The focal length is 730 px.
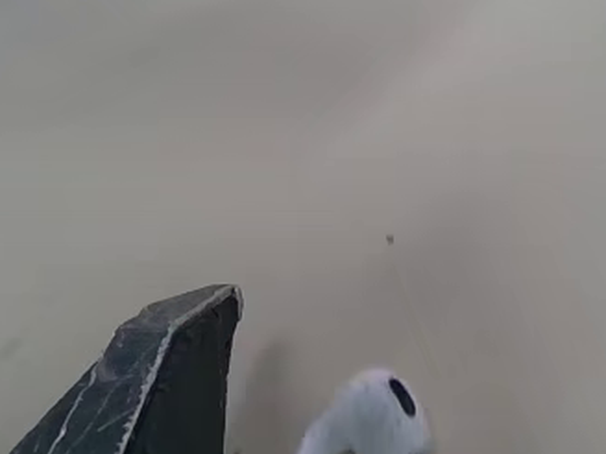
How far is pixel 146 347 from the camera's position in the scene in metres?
0.079

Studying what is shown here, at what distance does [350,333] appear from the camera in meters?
0.121

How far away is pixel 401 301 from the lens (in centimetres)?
12.6

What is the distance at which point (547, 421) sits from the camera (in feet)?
0.364

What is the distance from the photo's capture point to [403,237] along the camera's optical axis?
0.443 ft

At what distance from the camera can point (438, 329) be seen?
122mm

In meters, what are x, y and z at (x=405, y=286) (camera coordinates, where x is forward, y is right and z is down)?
(0.127, 0.018, 0.011)

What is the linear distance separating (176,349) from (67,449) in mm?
19

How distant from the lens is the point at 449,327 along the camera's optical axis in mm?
122

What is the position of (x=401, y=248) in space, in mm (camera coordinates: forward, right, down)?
(133, 18, 4)

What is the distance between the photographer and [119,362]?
76 millimetres

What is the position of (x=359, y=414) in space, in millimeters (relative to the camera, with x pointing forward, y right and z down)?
(112, 9, 29)

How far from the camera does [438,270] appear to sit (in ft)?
0.427
